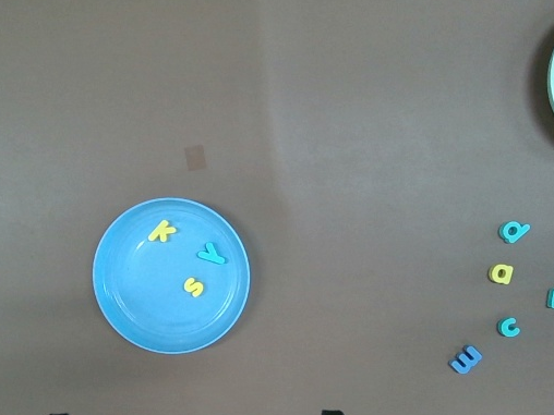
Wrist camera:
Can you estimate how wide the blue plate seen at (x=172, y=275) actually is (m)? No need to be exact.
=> Maybe 0.20 m.
